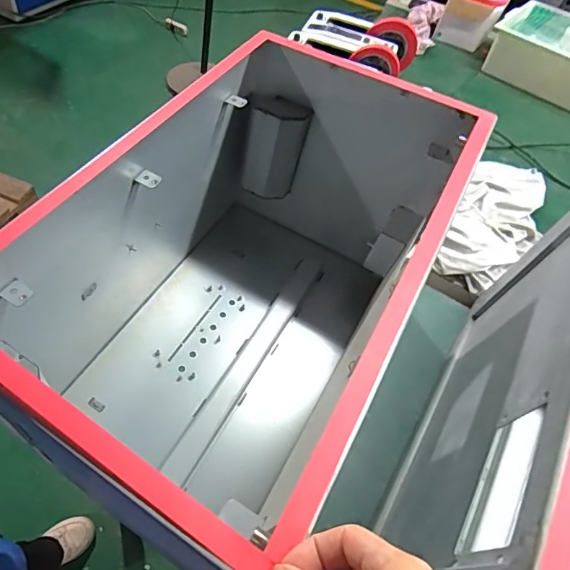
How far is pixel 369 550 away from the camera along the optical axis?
0.699 feet

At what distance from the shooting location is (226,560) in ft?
0.75

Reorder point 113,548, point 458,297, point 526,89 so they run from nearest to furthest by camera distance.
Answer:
point 458,297 < point 113,548 < point 526,89

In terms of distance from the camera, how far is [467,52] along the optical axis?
1.43 meters

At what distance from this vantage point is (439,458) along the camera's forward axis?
20.56 inches

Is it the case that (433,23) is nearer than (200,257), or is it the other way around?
(200,257)

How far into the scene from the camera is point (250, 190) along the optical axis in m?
0.73

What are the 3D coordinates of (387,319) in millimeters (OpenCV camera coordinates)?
(70, 25, 343)

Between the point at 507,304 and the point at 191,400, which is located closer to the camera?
the point at 191,400

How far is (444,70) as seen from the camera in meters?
1.39

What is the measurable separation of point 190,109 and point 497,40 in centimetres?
116.6

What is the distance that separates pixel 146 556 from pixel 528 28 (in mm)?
1785

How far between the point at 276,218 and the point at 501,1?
3.545 feet

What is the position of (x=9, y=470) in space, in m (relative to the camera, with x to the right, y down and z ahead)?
(-0.765, 0.515, 1.082)

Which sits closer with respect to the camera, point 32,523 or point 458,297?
point 458,297

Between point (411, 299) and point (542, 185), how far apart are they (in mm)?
811

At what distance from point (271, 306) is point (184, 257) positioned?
168mm

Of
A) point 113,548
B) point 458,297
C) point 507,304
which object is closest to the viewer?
point 507,304

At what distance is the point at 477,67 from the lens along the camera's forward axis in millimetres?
1402

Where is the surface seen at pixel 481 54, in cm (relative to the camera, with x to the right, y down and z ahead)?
(55.4, -68.2, 143.0)

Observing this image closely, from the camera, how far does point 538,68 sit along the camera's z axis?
1.29 m

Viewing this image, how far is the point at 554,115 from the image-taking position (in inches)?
52.02

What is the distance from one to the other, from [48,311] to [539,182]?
1.00 m
